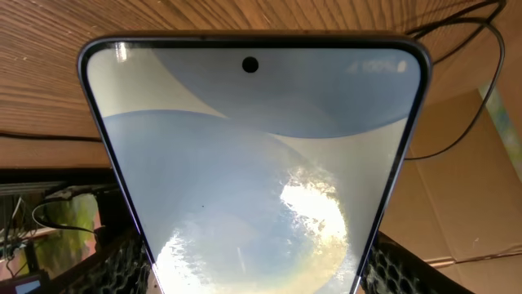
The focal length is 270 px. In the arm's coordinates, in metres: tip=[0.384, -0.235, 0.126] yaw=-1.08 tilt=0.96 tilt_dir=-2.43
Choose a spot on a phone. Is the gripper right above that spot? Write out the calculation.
Phone: at (256, 122)
Where the gripper would land: (259, 241)
Error right in the image ≈ 0.009 m
Error up in the image ≈ 0.035 m
Image right, in the arm's axes = (cos(yaw), sin(yaw)) = (cos(-1.08), sin(-1.08)) = (0.471, -0.882)
Image up, in the arm's axes = (-sin(yaw), cos(yaw)) = (0.882, 0.471)
Move = error right * image right + error up * image up = 0.009 * (0.471, -0.882) + 0.035 * (0.882, 0.471) = (0.035, 0.009) m
Target = tip + move = (0.384, -0.235) + (0.035, 0.009) = (0.419, -0.226) m
Length of the move = sqrt(0.035^2 + 0.009^2) = 0.036 m
Lined up (within 0.02 m)? 0.036 >= 0.02, so no
